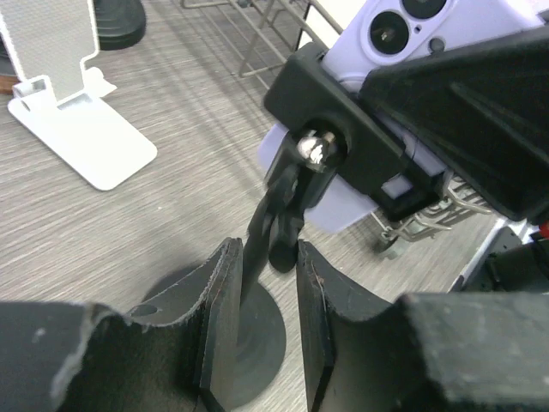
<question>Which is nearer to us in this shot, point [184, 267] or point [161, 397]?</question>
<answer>point [161, 397]</answer>
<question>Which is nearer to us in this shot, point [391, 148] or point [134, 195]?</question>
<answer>point [391, 148]</answer>
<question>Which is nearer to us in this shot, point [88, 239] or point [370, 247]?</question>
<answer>point [88, 239]</answer>
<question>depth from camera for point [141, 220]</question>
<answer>approx. 283 millimetres</answer>
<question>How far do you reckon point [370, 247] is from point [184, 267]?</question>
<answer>approx. 208 millimetres</answer>
